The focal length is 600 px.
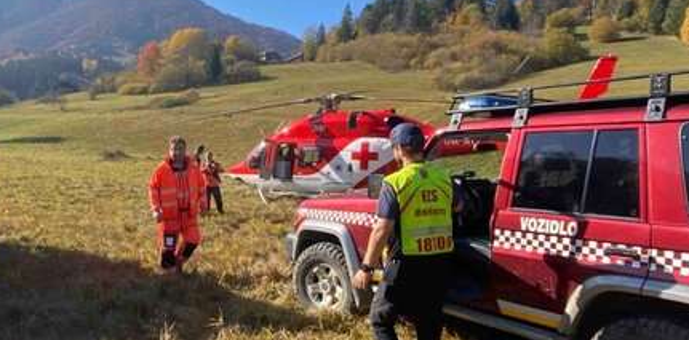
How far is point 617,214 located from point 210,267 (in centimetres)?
516

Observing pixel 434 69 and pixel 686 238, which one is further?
pixel 434 69

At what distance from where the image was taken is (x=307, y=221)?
5775mm

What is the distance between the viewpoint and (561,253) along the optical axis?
3.91 m

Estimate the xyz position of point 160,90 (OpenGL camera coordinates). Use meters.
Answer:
(-23.33, 10.13, -73.75)

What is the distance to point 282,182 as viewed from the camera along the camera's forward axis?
12.6 m

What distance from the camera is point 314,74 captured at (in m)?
75.1

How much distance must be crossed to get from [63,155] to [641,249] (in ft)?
113

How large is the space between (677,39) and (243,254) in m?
83.1

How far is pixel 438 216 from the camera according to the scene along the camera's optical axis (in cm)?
393

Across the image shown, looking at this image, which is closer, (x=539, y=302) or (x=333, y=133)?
(x=539, y=302)

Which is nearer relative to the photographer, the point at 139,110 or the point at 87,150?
the point at 87,150

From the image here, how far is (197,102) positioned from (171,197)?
4932cm

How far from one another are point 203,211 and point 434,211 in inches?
361

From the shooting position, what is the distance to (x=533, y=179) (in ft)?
13.8

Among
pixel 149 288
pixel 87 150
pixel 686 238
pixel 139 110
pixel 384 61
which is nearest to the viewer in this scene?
pixel 686 238

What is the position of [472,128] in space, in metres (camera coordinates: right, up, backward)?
(0.99, 0.34, -4.81)

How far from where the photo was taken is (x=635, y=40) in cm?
7887

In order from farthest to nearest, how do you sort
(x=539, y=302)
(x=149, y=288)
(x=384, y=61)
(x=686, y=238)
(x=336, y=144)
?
(x=384, y=61)
(x=336, y=144)
(x=149, y=288)
(x=539, y=302)
(x=686, y=238)

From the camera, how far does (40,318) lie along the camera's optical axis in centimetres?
554

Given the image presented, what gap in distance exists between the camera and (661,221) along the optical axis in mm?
3510

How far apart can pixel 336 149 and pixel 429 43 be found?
6798 centimetres

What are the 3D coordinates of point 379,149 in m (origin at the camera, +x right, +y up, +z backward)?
(0.62, 0.41, -11.33)
